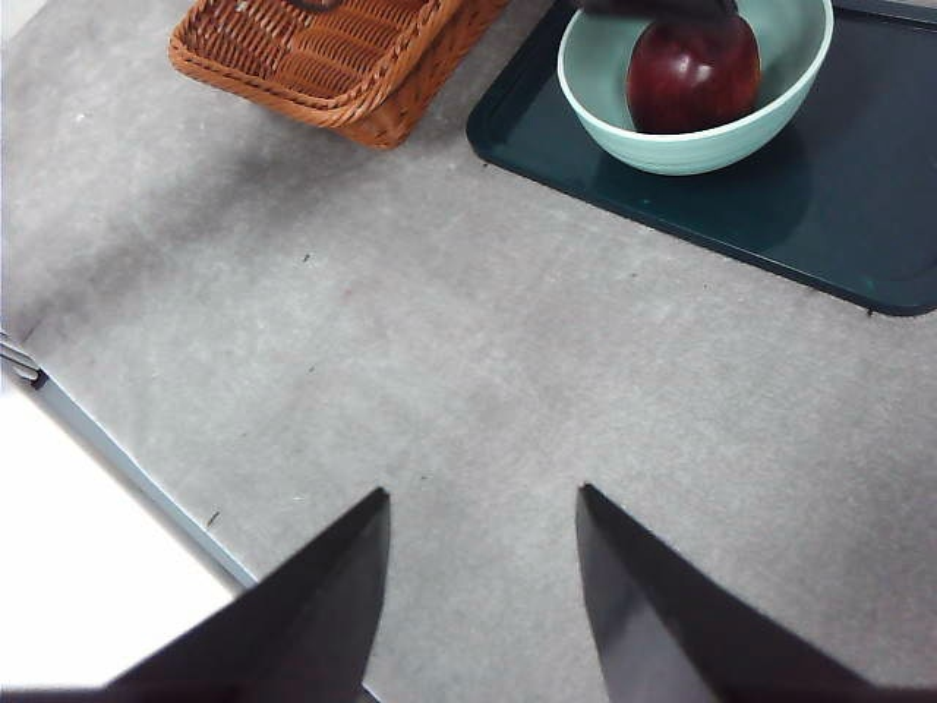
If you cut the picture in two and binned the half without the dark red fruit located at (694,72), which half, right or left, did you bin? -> left
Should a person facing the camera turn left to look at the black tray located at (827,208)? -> yes
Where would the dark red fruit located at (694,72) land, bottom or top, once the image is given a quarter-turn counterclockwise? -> top
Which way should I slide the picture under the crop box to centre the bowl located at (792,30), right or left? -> left
